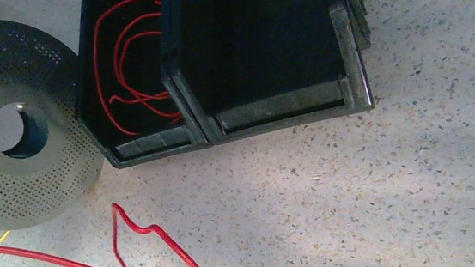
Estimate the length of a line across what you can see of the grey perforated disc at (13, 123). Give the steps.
Actual size ≈ 19.6 cm
Edge pixels: (13, 22), (13, 228)
Apparent size = 228 - 22 = 206 px
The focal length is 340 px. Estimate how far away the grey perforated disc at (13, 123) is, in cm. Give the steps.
Distance = focal length × actual size / apparent size = 340 × 19.6 / 206 = 32.3 cm
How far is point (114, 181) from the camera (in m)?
0.386
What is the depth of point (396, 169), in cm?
21.5
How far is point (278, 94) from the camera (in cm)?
22.5
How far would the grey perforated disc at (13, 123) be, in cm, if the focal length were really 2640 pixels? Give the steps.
Distance = focal length × actual size / apparent size = 2640 × 19.6 / 206 = 251.2 cm
